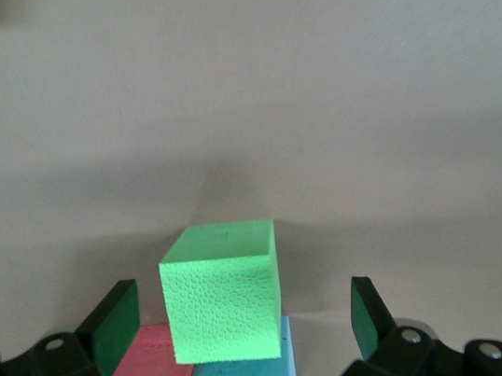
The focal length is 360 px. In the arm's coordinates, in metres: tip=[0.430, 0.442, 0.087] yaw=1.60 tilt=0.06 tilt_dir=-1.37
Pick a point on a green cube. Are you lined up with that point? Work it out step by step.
Green cube: at (222, 292)
Where the gripper would land: (249, 269)
Offset right in the image ~ -0.013 m
Offset up in the image ~ -0.012 m
Image right, in the arm's axes = (cos(yaw), sin(yaw)) = (cos(1.60), sin(1.60)) = (-0.029, 1.000)
Image up, in the arm's axes = (-sin(yaw), cos(yaw)) = (-1.000, -0.029)
Move = offset right * image right + offset up * image up = -0.013 * (-0.029, 1.000) + (-0.012) * (-1.000, -0.029) = (0.012, -0.013) m
Goal = tip + move = (0.430, 0.442) + (0.012, -0.013) = (0.442, 0.429) m
Length of the move = sqrt(0.012**2 + (-0.013)**2) = 0.018 m
Lined up (within 0.02 m)? 0.018 < 0.02, so yes
